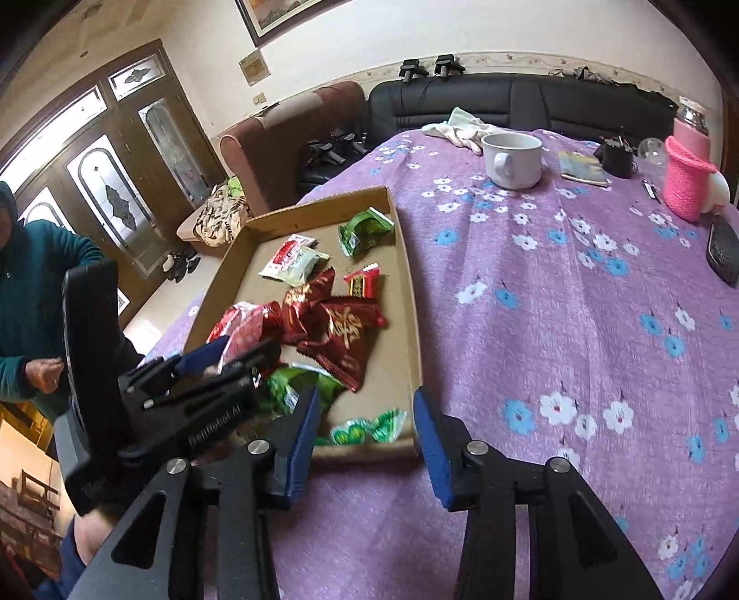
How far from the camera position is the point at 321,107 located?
51.31 inches

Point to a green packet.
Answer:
[370, 427]

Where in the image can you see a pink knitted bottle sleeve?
(685, 182)

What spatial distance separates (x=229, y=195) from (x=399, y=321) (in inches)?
89.48

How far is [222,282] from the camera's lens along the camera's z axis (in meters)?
0.304

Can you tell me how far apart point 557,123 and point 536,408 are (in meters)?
1.398

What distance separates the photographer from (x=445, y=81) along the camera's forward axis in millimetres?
1132

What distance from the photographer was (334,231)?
1.152 feet

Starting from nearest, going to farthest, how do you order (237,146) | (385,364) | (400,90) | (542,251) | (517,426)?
(517,426) → (385,364) → (542,251) → (237,146) → (400,90)

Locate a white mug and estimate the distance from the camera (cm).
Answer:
(511, 159), 28.9 cm

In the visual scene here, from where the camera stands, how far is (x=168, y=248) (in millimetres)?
2483

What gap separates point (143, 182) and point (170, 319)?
60.25 inches

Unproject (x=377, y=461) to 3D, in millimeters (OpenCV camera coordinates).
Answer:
(5, 98, 153)

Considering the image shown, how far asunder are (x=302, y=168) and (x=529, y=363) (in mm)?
1451

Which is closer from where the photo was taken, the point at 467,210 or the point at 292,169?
the point at 467,210

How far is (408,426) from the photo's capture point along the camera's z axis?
15.4cm

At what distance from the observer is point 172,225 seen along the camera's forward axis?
97.04 inches

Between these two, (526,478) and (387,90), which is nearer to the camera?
(526,478)

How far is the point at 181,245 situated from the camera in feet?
8.513

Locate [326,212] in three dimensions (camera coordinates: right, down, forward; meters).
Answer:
(-0.055, -0.114, 0.357)
